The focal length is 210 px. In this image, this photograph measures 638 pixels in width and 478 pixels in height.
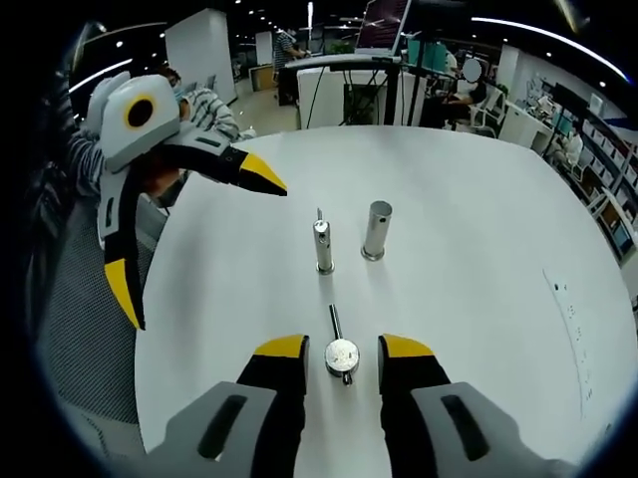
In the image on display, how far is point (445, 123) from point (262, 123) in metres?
2.21

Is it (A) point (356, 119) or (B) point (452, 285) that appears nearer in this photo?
(B) point (452, 285)

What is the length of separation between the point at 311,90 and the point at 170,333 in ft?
6.07

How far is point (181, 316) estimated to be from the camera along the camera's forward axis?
0.589 feet

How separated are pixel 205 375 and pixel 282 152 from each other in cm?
37.3

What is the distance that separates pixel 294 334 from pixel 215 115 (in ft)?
2.87

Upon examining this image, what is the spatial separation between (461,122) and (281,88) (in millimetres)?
2703

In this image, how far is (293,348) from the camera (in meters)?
0.09

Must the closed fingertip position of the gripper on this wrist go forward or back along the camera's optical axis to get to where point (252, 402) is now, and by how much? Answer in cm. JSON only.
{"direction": "back", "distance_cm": 7.4}

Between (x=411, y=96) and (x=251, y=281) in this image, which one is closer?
(x=251, y=281)

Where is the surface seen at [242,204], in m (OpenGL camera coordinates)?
(-0.128, 0.056, -0.281)

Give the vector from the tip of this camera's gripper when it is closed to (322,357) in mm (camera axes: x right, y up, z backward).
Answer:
(-12, -35, -36)

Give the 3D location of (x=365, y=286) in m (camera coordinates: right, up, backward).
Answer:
(0.033, -0.042, -0.203)

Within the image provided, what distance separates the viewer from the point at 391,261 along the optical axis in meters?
0.22

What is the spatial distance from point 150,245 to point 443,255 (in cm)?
42.4

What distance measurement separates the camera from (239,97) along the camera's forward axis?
12.043 feet

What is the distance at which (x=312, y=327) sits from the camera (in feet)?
0.59

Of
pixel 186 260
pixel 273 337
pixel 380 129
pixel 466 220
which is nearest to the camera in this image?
pixel 273 337

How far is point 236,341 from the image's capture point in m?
0.17

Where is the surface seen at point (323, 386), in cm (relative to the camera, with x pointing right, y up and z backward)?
(-0.7, -11.8, -14.5)

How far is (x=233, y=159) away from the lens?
0.509 ft

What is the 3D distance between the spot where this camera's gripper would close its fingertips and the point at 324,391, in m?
0.06

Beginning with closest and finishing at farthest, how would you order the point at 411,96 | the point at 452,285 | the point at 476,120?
the point at 452,285 < the point at 411,96 < the point at 476,120

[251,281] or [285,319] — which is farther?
[251,281]

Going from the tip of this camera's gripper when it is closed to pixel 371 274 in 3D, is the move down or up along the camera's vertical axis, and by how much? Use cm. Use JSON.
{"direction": "up", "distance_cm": 3.0}

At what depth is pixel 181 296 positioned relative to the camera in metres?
0.19

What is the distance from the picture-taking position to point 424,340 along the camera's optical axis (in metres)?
0.17
